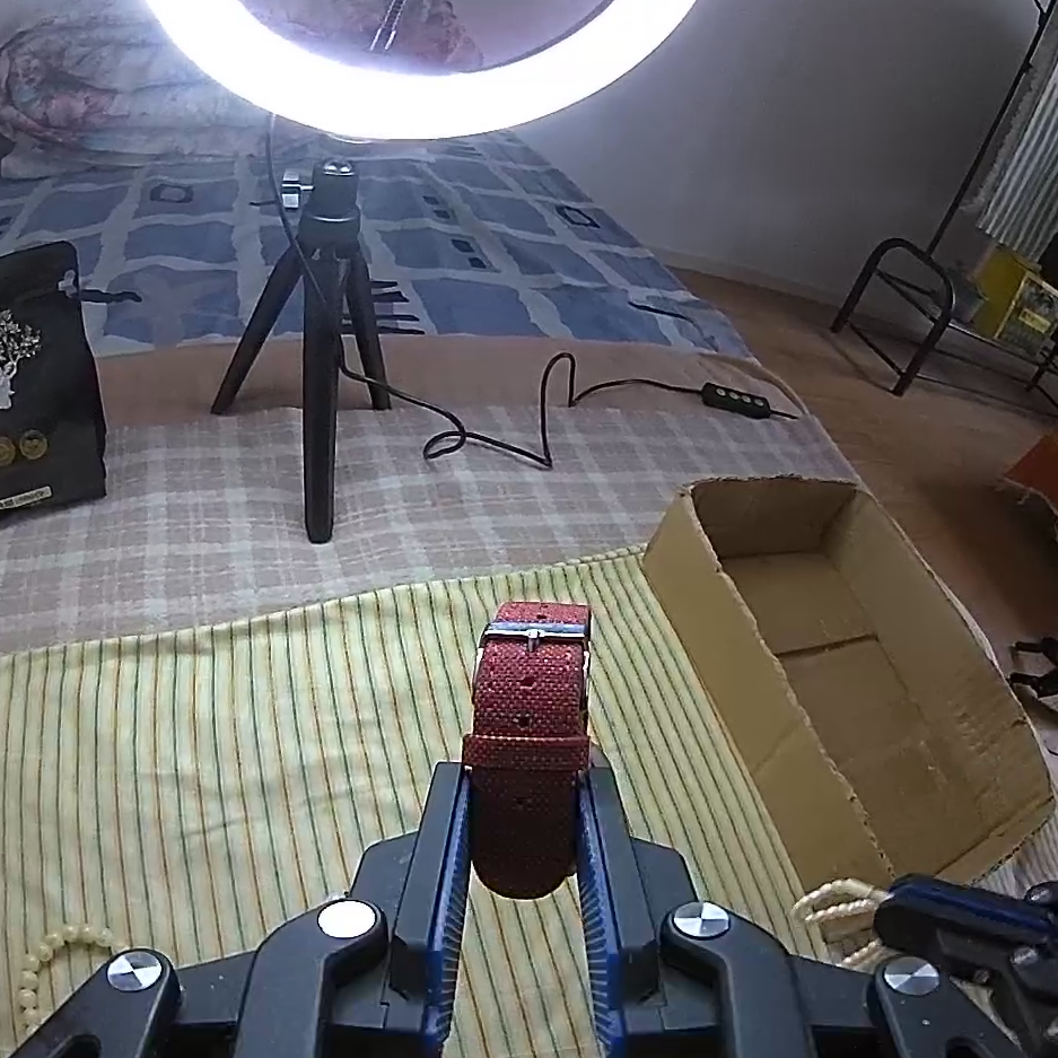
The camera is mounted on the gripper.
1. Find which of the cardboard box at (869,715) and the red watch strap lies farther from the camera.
the cardboard box
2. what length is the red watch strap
roughly 5.6 cm
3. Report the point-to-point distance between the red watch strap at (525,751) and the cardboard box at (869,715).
roughly 35.0 cm
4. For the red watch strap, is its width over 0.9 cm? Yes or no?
yes
